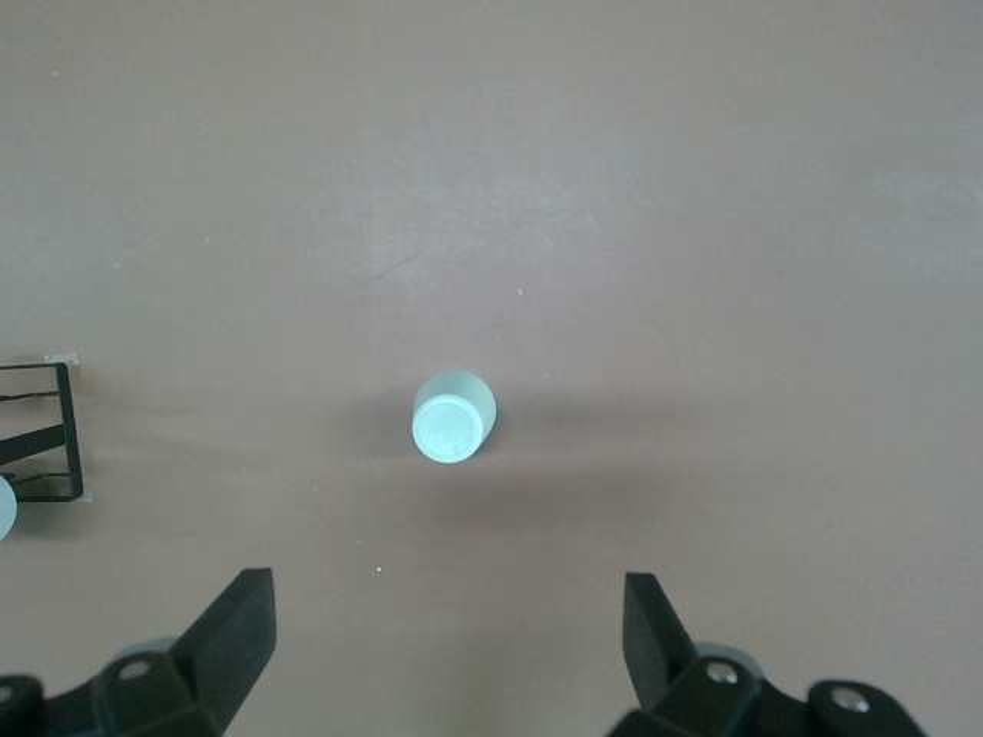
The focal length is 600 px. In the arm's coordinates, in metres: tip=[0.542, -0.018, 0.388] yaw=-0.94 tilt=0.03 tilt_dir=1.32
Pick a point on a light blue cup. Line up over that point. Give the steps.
Light blue cup: at (455, 403)
Where the gripper would land: (486, 403)
Offset right in the picture: about -0.024 m
Offset up in the picture: about 0.006 m
Picture right, in the arm's axes = (cos(yaw), sin(yaw)) = (cos(-0.94), sin(-0.94)) = (0.590, -0.808)
Picture up, in the arm's axes = (-sin(yaw), cos(yaw)) = (0.808, 0.590)
Move = offset right * picture right + offset up * picture up = -0.024 * (0.590, -0.808) + 0.006 * (0.808, 0.590) = (-0.009, 0.023) m
Target = tip + move = (0.542, -0.018) + (-0.009, 0.023) = (0.533, 0.005) m
Distance to move = sqrt((-0.009)^2 + 0.023^2) = 0.025 m
Lined up before moving (within 0.02 m)? 0.025 >= 0.02, so no
